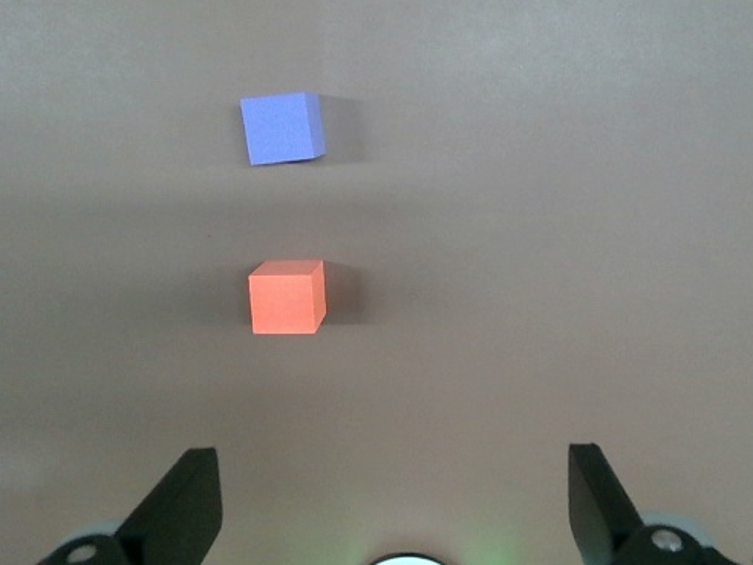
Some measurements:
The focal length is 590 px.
Prompt: If the end effector should aim straight at the blue block at (282, 123), what in-plane move is needed? Roughly is fine.
Response: left: 123 mm, then up: 121 mm

Prompt: tool tip to the orange block at (285, 287), distance please
Roughly is fine.
Response: about 430 mm

Prompt: What advance is still needed to bring the fingertips level with the blue block at (282, 123)? Roughly is fine.
Response: about 391 mm

